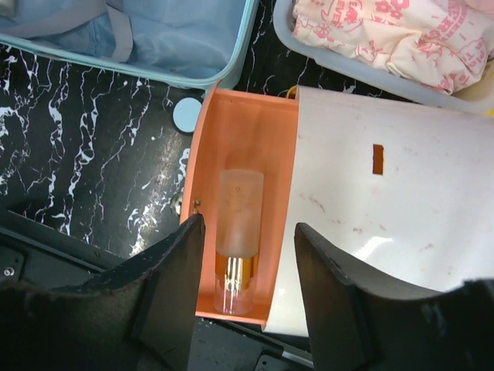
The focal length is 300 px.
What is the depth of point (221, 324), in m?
0.48
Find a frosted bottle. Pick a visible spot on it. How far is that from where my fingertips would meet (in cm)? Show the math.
Where the fingertips would meet: pixel (246, 228), depth ≈ 14.9 cm
Frosted bottle: pixel (238, 232), depth ≈ 23.7 cm
Ahead = object depth - fingertip depth = 23.7 - 14.9 = 8.8 cm
Right of the fingertips ≈ -0.8 cm
Down from the fingertips ≈ 1.5 cm
Distance = √(ahead² + right² + down²) = √(8.8² + (-0.8)² + 1.5²) = 9.0 cm
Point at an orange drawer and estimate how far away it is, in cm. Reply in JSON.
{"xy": [247, 131], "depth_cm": 25.0}
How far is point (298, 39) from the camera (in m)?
0.31
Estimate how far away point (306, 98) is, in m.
0.23
